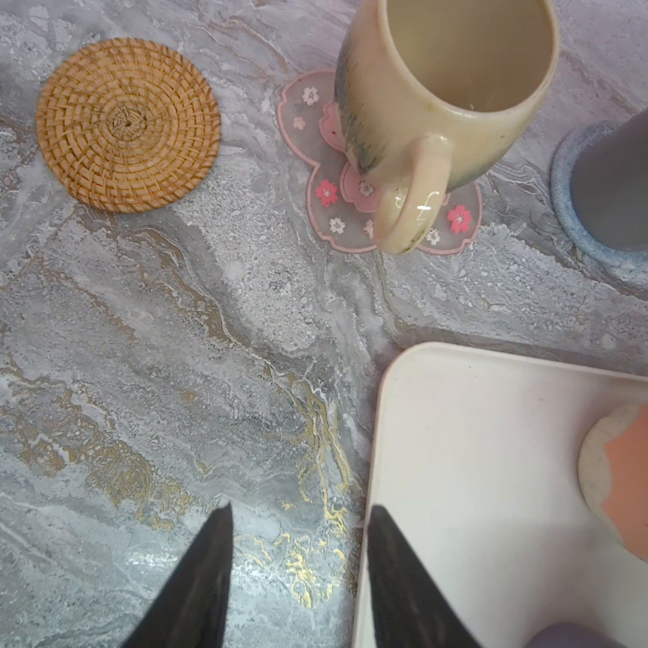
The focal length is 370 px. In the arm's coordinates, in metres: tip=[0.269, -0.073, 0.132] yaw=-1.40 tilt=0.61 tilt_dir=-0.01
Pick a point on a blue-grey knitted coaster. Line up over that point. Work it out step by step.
Blue-grey knitted coaster: at (594, 131)
Spot straight below the gripper: (269, 440)
Error right in the picture ≈ 0.233 m
Error up in the picture ≈ 0.199 m
Picture right, in the arm's axes = (cos(yaw), sin(yaw)) = (cos(-1.40), sin(-1.40)) = (0.170, -0.985)
Picture up, in the arm's axes = (-sin(yaw), cos(yaw)) = (0.985, 0.170)
Move = error right × picture right + error up × picture up = 0.233 × (0.170, -0.985) + 0.199 × (0.985, 0.170) = (0.236, -0.196) m
Target = tip + move = (0.269, -0.073) + (0.236, -0.196) = (0.505, -0.269) m
Length of the move = √(0.236² + (-0.196)²) = 0.307 m
Lined up before the move (within 0.02 m)? 0.307 ≥ 0.02, so no
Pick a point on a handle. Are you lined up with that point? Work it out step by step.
Handle: at (407, 212)
Spot straight below the gripper: (269, 440)
Error right in the picture ≈ 0.058 m
Error up in the picture ≈ 0.105 m
Picture right, in the arm's axes = (cos(yaw), sin(yaw)) = (cos(-1.40), sin(-1.40)) = (0.170, -0.985)
Picture up, in the arm's axes = (-sin(yaw), cos(yaw)) = (0.985, 0.170)
Move = error right × picture right + error up × picture up = 0.058 × (0.170, -0.985) + 0.105 × (0.985, 0.170) = (0.113, -0.039) m
Target = tip + move = (0.269, -0.073) + (0.113, -0.039) = (0.382, -0.112) m
Length of the move = √(0.113² + (-0.039)²) = 0.120 m
Lined up (within 0.02 m)? 0.120 ≥ 0.02, so no
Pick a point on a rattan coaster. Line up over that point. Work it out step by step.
Rattan coaster: at (126, 117)
Spot straight below the gripper: (269, 440)
Error right in the picture ≈ -0.090 m
Error up in the picture ≈ 0.183 m
Picture right, in the arm's axes = (cos(yaw), sin(yaw)) = (cos(-1.40), sin(-1.40)) = (0.170, -0.985)
Picture up, in the arm's axes = (-sin(yaw), cos(yaw)) = (0.985, 0.170)
Move = error right × picture right + error up × picture up = -0.090 × (0.170, -0.985) + 0.183 × (0.985, 0.170) = (0.165, 0.120) m
Target = tip + move = (0.269, -0.073) + (0.165, 0.120) = (0.434, 0.047) m
Length of the move = √(0.165² + 0.120²) = 0.204 m
Lined up before the move (within 0.02 m)? 0.204 ≥ 0.02, so no
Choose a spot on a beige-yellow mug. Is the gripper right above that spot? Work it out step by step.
Beige-yellow mug: at (486, 55)
Spot straight below the gripper: (269, 440)
Error right in the picture ≈ 0.112 m
Error up in the picture ≈ 0.197 m
Picture right, in the arm's axes = (cos(yaw), sin(yaw)) = (cos(-1.40), sin(-1.40)) = (0.170, -0.985)
Picture up, in the arm's axes = (-sin(yaw), cos(yaw)) = (0.985, 0.170)
Move = error right × picture right + error up × picture up = 0.112 × (0.170, -0.985) + 0.197 × (0.985, 0.170) = (0.213, -0.077) m
Target = tip + move = (0.269, -0.073) + (0.213, -0.077) = (0.482, -0.150) m
Length of the move = √(0.213² + (-0.077)²) = 0.226 m
Lined up (within 0.02 m)? 0.226 ≥ 0.02, so no
